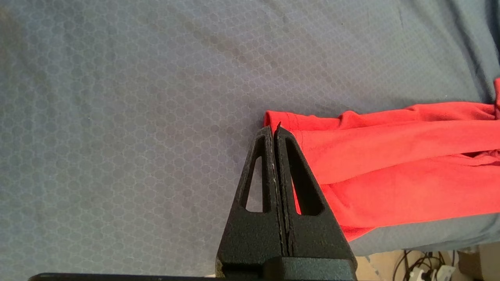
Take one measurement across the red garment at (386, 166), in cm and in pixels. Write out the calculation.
Real span ≈ 12.1 cm
Opposite edges: (382, 112), (391, 225)
Apparent span = √((391 - 382)² + (225 - 112)²) = 113 px
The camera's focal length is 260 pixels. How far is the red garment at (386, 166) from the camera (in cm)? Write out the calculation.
Distance from the camera = focal length × real span / apparent span = 260 × 12.1 / 113 = 27.8 cm
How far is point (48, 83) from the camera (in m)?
0.159
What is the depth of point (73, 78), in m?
0.163
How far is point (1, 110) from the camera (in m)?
0.153
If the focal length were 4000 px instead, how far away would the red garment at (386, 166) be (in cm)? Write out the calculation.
Distance from the camera = focal length × real span / apparent span = 4000 × 12.1 / 113 = 428.3 cm
